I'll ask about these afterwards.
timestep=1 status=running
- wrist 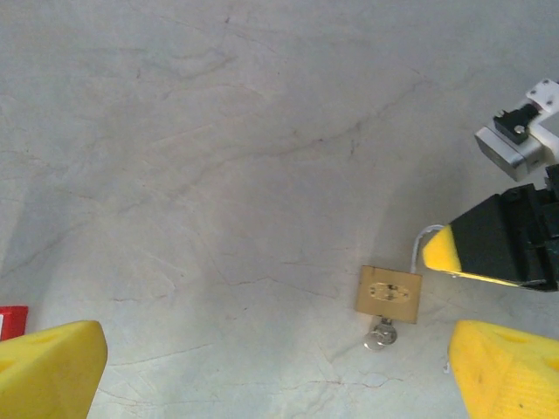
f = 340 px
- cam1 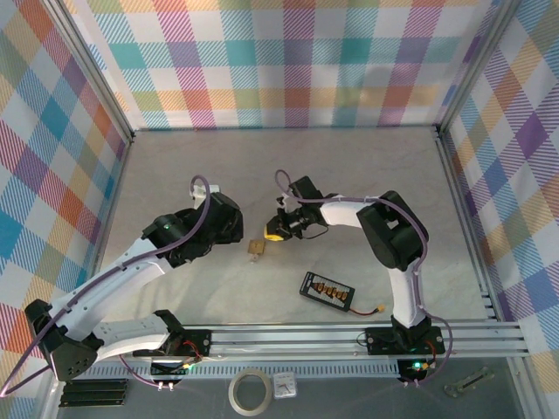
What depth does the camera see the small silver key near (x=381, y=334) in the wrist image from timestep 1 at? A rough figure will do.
about 28cm
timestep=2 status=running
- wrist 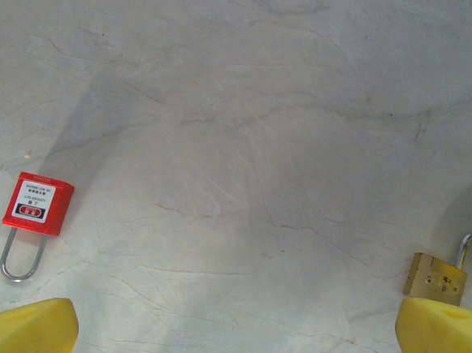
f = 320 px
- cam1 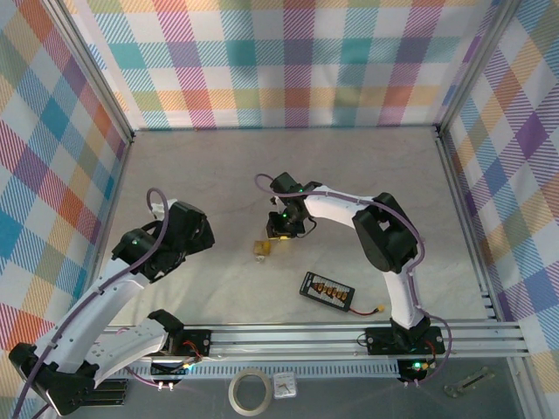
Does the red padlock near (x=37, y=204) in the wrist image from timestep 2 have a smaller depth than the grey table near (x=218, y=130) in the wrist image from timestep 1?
yes
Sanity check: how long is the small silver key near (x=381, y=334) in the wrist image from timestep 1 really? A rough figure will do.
about 3cm
